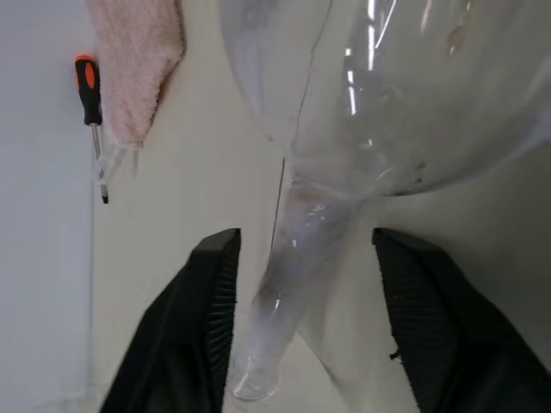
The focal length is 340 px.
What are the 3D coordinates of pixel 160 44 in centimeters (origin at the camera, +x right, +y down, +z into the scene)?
(-6.9, -10.2, 21.4)

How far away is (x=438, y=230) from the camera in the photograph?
0.087m

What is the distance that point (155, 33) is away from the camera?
214 mm

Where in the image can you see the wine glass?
[405, 95]

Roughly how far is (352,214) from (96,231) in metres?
0.528

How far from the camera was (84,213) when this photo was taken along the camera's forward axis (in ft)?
1.838

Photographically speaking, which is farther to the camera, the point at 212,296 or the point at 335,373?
the point at 335,373

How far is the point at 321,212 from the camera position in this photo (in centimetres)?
9.6

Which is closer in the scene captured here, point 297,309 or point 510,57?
point 510,57

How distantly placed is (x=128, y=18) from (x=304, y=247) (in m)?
0.219

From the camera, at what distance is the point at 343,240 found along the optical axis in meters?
0.104

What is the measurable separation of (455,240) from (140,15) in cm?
23.0

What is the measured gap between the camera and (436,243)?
0.087 meters

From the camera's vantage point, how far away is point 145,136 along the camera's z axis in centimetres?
29.9

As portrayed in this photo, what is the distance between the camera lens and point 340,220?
9.7cm

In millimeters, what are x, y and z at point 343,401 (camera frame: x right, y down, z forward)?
(24, 64, 110)

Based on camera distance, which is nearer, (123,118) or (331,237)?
(331,237)

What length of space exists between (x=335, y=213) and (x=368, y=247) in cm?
1.6
